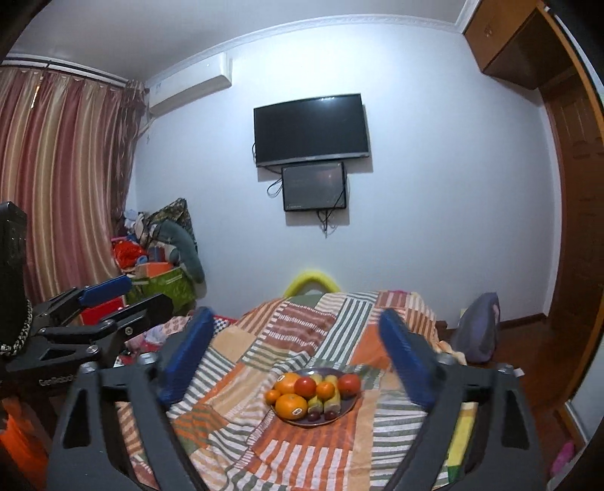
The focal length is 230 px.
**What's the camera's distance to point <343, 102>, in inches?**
48.8 in

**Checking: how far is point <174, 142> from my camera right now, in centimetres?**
166.7 cm

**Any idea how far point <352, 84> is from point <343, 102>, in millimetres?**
204 mm

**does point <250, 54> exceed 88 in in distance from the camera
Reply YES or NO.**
NO

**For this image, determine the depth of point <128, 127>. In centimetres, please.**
156.9 cm

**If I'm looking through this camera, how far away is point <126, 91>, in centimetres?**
134.0 cm

